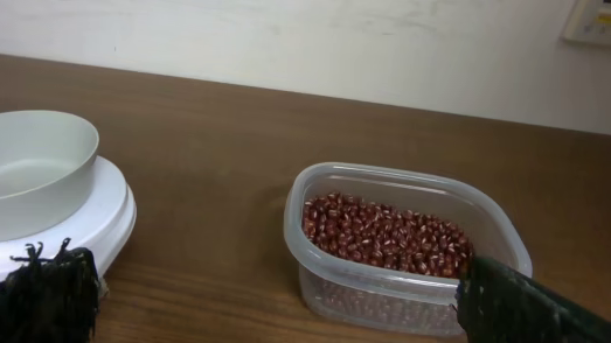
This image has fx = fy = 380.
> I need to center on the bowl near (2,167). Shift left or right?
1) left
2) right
1)
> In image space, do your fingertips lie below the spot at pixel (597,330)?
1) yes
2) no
2)
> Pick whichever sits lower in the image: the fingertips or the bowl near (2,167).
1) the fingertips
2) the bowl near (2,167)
1)
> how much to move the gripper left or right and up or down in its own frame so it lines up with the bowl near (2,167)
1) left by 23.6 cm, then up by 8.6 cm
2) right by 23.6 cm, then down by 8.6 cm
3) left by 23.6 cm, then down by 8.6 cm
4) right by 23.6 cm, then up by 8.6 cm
3)
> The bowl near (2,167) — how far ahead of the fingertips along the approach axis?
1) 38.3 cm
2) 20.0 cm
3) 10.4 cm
2)
